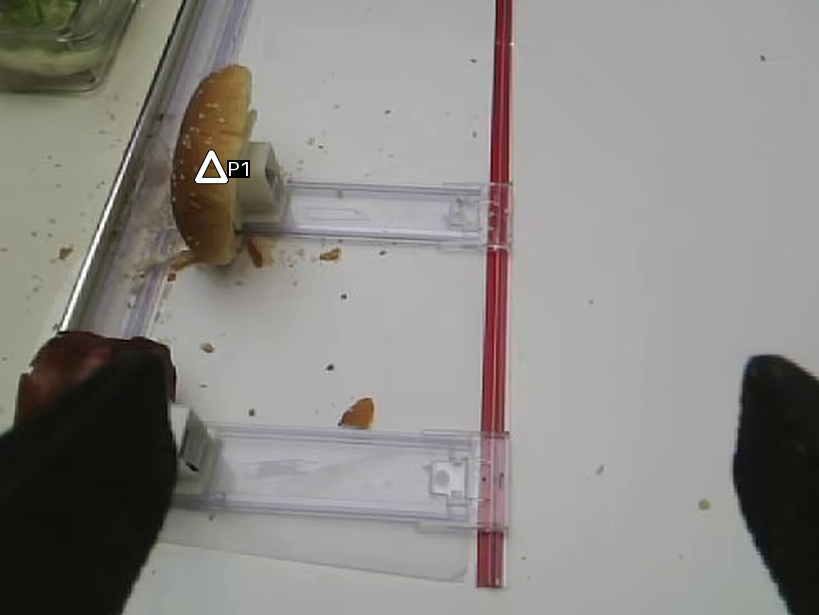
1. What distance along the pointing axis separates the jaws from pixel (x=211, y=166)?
22cm.
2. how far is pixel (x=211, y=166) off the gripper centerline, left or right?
Left by 10cm.
